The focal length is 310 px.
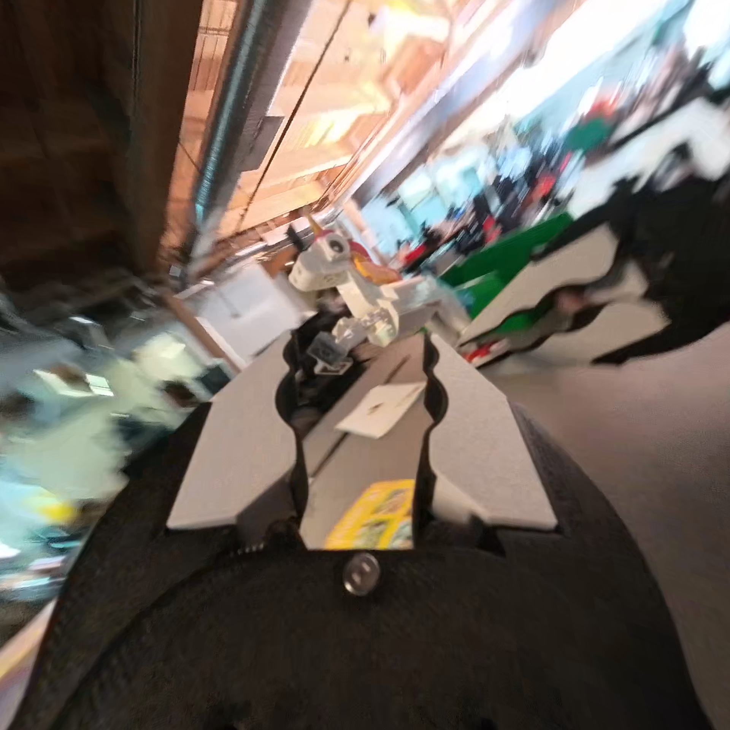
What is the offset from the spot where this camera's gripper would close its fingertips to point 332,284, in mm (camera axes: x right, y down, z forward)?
(-20, -34, 35)

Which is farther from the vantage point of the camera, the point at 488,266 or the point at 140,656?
the point at 488,266

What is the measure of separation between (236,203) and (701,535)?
5.66 metres

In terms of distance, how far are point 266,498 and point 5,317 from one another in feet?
15.77

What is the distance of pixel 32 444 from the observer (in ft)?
14.89

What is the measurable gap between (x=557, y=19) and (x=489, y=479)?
21.315ft

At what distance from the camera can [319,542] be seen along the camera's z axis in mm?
349

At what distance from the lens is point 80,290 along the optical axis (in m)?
4.02

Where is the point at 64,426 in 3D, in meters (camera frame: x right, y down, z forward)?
(-4.703, 0.960, 4.787)

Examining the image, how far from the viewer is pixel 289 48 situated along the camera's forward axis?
2.19 metres

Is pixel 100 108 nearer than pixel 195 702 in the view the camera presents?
No

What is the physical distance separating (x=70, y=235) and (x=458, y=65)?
18.022ft

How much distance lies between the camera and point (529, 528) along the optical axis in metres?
0.06

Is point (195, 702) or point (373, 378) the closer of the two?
point (195, 702)

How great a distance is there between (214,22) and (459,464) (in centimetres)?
403.0

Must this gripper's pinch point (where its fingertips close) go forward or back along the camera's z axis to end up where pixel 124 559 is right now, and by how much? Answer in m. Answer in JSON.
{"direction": "back", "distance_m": 0.097}

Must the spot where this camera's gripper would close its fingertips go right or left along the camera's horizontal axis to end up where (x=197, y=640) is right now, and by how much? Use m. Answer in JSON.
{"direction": "left", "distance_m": 0.024}

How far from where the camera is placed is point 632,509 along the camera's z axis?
0.18 meters

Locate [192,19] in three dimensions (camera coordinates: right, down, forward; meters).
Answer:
(-1.087, -2.182, 1.935)

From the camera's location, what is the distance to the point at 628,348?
17.2 centimetres

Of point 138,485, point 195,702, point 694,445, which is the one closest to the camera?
point 195,702

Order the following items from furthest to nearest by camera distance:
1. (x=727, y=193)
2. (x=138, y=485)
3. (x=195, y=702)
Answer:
(x=727, y=193), (x=138, y=485), (x=195, y=702)

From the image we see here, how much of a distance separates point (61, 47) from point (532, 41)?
211.37 inches

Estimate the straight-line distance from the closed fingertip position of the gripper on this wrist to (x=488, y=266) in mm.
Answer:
619

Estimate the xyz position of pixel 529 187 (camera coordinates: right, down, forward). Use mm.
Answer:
(2560, -2773, 4779)

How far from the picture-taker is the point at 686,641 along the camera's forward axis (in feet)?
0.43

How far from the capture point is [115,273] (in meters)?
4.20
